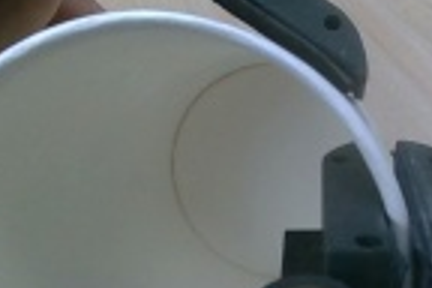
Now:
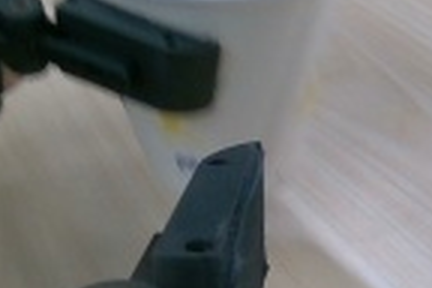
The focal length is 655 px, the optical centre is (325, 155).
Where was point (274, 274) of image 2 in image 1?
hidden
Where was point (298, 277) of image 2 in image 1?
out of view
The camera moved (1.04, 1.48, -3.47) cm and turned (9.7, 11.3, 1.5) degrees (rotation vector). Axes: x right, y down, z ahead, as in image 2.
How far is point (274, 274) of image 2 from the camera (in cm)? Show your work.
Match in image 1: hidden, so can't triangulate
Depth: about 24.6 cm
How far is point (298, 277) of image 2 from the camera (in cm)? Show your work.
Match in image 1: out of view, so can't triangulate
Depth: about 24.3 cm
